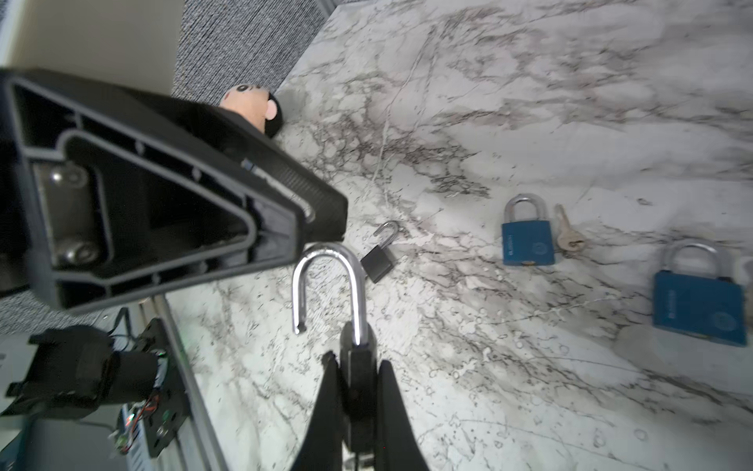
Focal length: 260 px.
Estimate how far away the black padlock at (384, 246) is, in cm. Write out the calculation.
Actual size ≈ 7.0 cm
Endpoints: (369, 278), (396, 222)
Apparent size = √((396 − 369)² + (278 − 222)²) = 62 px
Distance from the camera = focal length × actual size / apparent size = 260 × 7.0 / 62 = 29.4 cm
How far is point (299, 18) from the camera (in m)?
0.66
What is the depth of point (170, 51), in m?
0.11
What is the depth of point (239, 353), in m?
0.34
